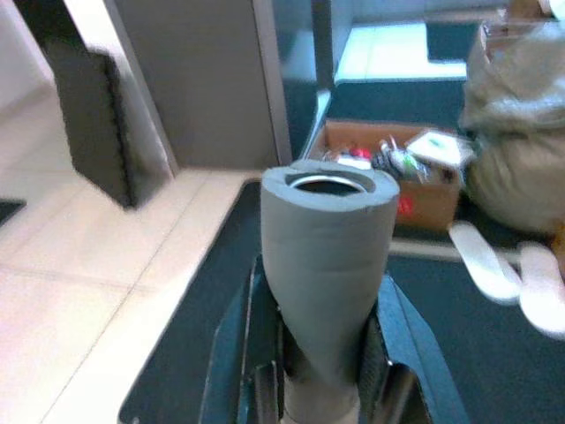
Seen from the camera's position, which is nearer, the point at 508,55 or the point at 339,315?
the point at 339,315

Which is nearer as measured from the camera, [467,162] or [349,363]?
[349,363]

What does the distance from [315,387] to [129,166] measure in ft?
4.190

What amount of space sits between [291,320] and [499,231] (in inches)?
44.30

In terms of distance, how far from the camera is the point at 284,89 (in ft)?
3.833

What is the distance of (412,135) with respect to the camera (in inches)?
46.26

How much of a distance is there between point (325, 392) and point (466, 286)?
954 mm

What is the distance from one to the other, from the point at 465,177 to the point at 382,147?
10.58 inches

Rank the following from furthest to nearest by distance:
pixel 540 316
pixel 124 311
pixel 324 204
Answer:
pixel 124 311 > pixel 540 316 > pixel 324 204

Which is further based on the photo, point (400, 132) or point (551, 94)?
point (400, 132)

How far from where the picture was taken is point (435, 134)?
1.120m

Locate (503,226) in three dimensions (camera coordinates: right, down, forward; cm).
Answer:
(63.4, 5.4, 102.4)

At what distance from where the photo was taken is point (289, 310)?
0.235 feet

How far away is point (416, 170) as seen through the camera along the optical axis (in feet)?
3.586

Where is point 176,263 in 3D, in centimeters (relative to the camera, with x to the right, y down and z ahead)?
(-32.8, 17.2, 110.1)

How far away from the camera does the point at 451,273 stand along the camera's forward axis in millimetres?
940

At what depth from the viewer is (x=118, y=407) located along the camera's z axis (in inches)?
32.14

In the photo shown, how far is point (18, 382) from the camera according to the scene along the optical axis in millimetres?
889

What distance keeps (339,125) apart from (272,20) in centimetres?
40.4

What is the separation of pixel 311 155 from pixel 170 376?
73.6 cm

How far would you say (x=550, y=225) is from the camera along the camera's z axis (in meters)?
0.918

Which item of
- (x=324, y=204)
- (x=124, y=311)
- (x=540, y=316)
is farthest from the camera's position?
(x=124, y=311)

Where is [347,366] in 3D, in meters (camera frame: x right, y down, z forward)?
(0.014, 0.035, 0.079)
